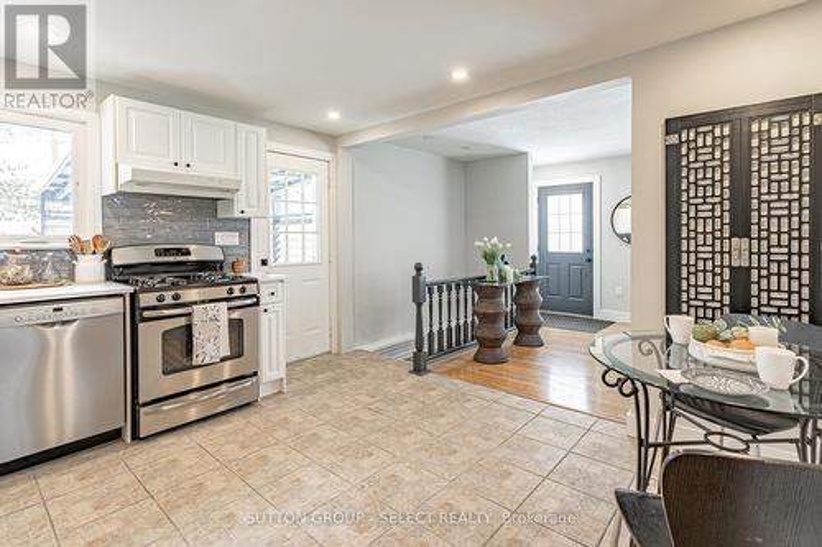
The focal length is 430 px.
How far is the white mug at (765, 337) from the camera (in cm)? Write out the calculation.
Opposite edges: (748, 336), (779, 336)
True span ≈ 11.0 cm
Span in the image = 779 - 748 = 31 px
Distance from the camera = focal length × true span / span in the image = 430 × 11.0 / 31 = 152.6 cm
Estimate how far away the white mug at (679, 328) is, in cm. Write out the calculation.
Opposite edges: (679, 314), (679, 344)
True span ≈ 12.3 cm
Span in the image = 344 - 314 = 30 px
Distance from the camera = focal length × true span / span in the image = 430 × 12.3 / 30 = 176.3 cm
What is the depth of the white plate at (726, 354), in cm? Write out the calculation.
Opposite edges: (688, 350), (755, 362)
True span ≈ 23.6 cm
Span in the image = √((755 - 688)² + (362 - 350)²) = 68 px
Distance from the camera = focal length × true span / span in the image = 430 × 23.6 / 68 = 149.2 cm
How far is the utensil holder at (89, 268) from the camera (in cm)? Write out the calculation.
Opposite edges: (74, 268), (105, 268)
True span ≈ 21.6 cm
Span in the image = 105 - 74 = 31 px
Distance from the camera = focal length × true span / span in the image = 430 × 21.6 / 31 = 299.6 cm
